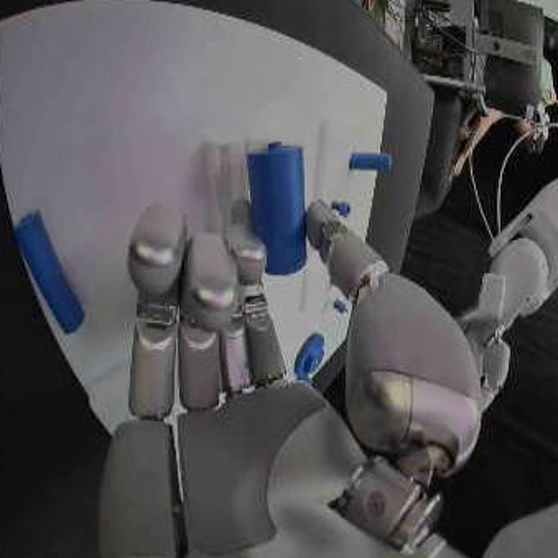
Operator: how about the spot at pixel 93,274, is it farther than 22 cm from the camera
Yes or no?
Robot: no
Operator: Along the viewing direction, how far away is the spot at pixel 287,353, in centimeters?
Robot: 28.2 cm
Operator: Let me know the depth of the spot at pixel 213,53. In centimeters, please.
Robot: 9.8 cm
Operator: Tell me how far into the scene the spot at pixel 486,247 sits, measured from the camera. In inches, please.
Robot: 75.1 in
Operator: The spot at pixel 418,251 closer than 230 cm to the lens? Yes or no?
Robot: yes
